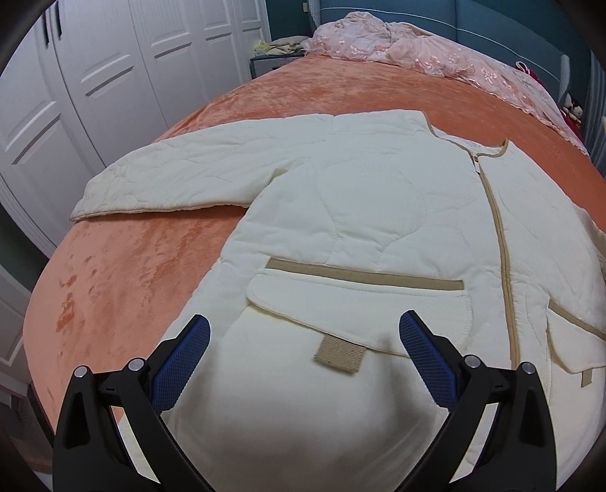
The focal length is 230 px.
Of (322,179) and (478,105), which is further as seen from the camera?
(478,105)

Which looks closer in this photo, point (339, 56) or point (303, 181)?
point (303, 181)

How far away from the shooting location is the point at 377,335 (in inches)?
5.27

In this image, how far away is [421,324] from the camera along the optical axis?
0.092m

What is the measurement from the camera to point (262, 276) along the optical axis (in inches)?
6.58

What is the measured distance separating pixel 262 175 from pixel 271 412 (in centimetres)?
21.2

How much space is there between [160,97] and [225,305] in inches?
48.14

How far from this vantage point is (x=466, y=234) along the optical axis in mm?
179

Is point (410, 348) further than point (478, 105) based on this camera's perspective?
No

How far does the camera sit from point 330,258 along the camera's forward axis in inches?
6.86

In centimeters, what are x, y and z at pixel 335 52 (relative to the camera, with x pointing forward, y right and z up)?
(85.0, 16.4, 96.1)

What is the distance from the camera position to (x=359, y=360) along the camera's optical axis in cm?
12.5

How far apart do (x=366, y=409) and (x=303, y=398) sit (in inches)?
1.46

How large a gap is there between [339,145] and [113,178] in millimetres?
368

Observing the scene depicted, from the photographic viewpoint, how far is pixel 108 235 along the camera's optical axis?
0.234 m

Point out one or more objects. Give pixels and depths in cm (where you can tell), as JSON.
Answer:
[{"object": "cream quilted jacket", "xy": [379, 211], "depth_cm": 19.8}, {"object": "pink quilt", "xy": [417, 57]}, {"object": "flap pocket", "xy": [352, 299], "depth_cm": 15.2}, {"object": "nightstand", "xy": [269, 62], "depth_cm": 125.3}, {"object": "orange bedspread", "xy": [125, 272], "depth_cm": 19.9}]

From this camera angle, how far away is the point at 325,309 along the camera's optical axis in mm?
148

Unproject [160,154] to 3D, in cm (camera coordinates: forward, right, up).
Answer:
(30.5, -22.9, 14.8)
